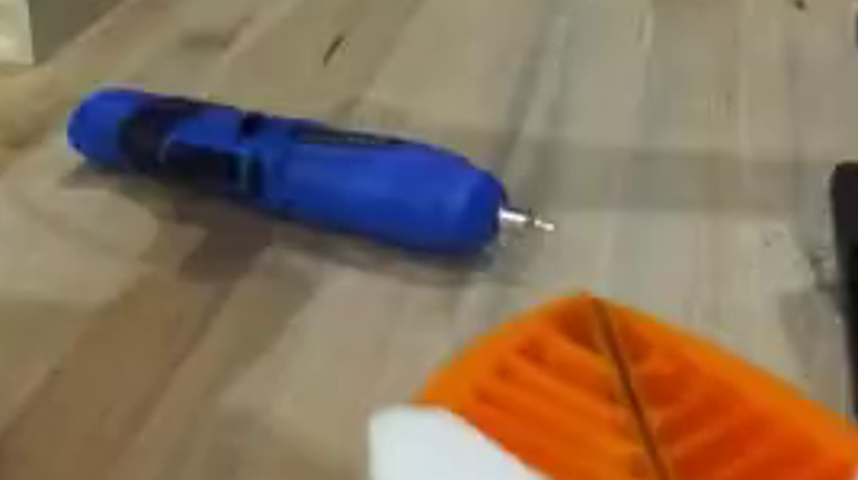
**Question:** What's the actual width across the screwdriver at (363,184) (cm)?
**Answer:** 4.2 cm

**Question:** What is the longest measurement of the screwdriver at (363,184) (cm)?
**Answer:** 22.2 cm

